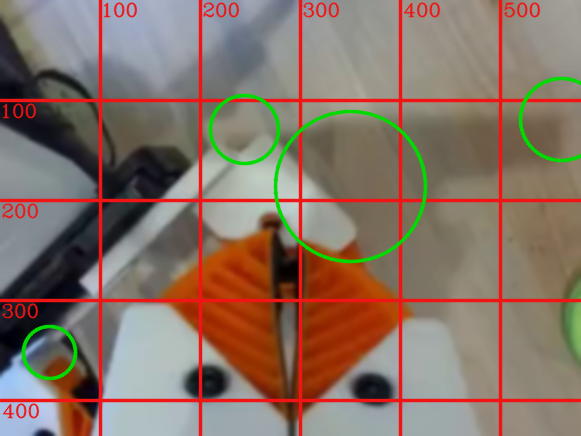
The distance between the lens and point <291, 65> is 15.2 inches.
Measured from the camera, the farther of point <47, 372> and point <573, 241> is point <573, 241>.
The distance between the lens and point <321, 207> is 8.9 inches.
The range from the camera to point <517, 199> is 15.1 inches.
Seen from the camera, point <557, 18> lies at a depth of 14.4 inches.
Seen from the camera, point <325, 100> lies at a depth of 15.2 inches.
